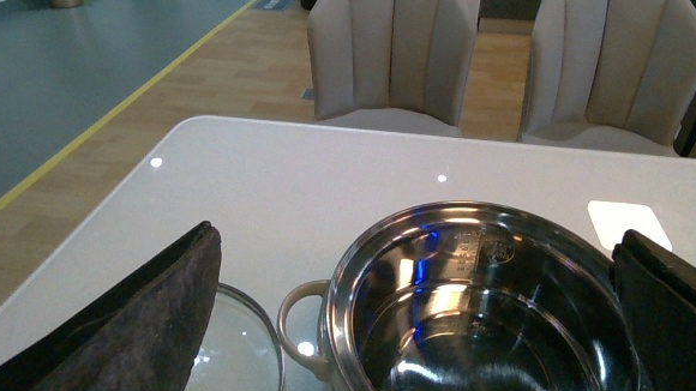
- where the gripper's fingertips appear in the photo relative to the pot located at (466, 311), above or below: above
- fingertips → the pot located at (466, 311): 14.6 inches
